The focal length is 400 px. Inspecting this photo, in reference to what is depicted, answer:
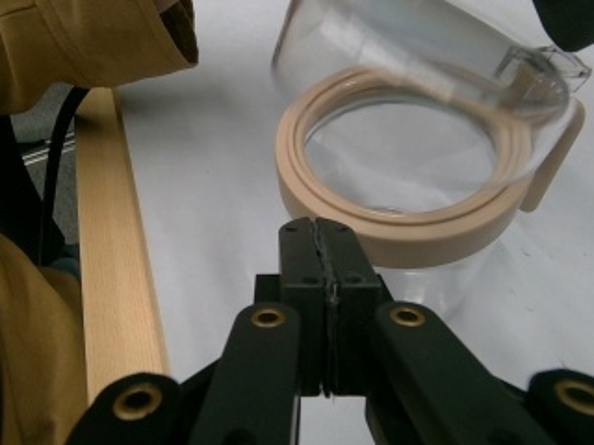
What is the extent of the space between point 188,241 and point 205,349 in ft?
0.203

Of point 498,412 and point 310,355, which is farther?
point 310,355

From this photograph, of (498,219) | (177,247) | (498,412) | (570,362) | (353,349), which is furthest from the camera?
(177,247)

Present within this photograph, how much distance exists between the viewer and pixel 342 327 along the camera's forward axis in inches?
2.92

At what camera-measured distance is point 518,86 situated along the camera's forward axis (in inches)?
5.25

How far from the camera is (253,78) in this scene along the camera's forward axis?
297mm

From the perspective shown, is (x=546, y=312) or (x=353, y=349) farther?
(x=546, y=312)

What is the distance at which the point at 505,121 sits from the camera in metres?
0.128

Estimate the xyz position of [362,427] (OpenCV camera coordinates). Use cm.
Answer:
(2.6, 8.3, 16.4)

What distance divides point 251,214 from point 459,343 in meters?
0.175

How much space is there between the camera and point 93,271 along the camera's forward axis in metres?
0.216

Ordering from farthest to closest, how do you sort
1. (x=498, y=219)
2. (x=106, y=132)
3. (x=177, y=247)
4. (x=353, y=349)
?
(x=106, y=132) > (x=177, y=247) > (x=498, y=219) > (x=353, y=349)

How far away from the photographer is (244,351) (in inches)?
2.39

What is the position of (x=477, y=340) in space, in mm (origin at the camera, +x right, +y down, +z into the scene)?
(78, 51, 179)

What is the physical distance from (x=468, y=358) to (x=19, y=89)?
264 millimetres

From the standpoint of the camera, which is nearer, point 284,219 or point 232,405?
point 232,405

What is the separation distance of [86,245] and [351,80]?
0.577 ft

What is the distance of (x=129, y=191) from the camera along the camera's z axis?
0.820 feet

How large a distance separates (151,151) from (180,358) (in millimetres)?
143

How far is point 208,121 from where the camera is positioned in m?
0.275

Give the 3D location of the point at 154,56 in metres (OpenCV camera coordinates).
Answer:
(-0.078, -0.091, 0.218)

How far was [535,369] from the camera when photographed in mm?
170
